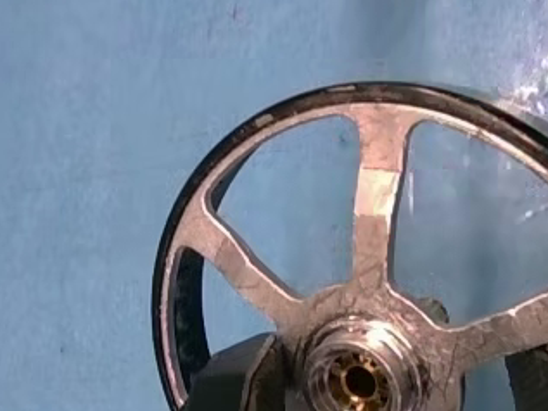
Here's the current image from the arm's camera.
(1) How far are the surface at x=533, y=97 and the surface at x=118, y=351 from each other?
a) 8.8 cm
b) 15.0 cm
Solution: b)
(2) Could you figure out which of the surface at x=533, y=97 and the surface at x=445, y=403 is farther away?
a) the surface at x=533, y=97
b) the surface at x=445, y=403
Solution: a)
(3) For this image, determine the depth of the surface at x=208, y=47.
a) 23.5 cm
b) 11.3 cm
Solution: a)
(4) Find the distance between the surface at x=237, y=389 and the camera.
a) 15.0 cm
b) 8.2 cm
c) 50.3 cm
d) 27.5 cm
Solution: b)
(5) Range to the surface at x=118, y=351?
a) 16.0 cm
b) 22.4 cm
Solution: b)
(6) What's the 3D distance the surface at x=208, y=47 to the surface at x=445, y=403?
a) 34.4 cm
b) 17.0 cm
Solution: b)
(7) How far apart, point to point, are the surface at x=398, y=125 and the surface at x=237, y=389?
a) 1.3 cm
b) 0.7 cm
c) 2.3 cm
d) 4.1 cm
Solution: d)
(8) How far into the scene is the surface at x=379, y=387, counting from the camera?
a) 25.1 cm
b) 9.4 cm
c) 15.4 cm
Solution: b)
